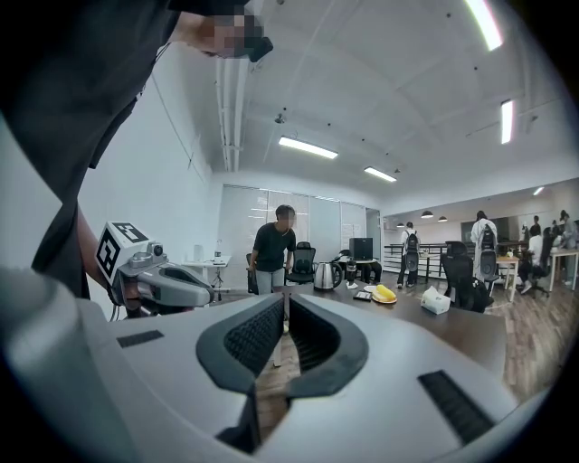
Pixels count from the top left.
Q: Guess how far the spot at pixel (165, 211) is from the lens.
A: The spot at pixel (165, 211) sits about 3.7 feet away.
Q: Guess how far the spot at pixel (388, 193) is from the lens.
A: The spot at pixel (388, 193) sits about 14.6 feet away.
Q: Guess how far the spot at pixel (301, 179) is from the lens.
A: The spot at pixel (301, 179) sits about 11.8 feet away.
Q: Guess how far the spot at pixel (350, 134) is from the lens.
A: The spot at pixel (350, 134) sits about 9.4 feet away.
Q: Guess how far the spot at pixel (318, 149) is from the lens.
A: The spot at pixel (318, 149) sits about 7.8 feet away.
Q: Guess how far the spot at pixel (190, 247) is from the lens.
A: The spot at pixel (190, 247) sits about 6.2 feet away.
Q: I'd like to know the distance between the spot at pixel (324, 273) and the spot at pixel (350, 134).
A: Close to 11.6 feet.
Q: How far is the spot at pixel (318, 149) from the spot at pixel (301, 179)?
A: It comes to 4.1 feet.
